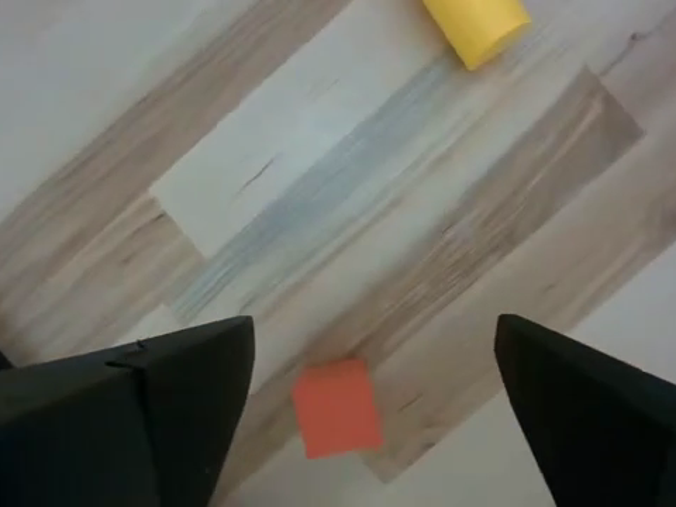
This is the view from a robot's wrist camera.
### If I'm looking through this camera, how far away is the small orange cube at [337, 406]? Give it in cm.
~18.0 cm

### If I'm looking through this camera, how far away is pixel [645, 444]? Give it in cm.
~6.2 cm

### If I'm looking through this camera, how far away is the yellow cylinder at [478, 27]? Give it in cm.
~17.8 cm

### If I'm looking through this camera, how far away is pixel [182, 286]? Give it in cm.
~21.1 cm

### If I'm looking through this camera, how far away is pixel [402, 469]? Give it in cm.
~20.8 cm

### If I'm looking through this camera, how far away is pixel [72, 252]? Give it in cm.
~21.3 cm

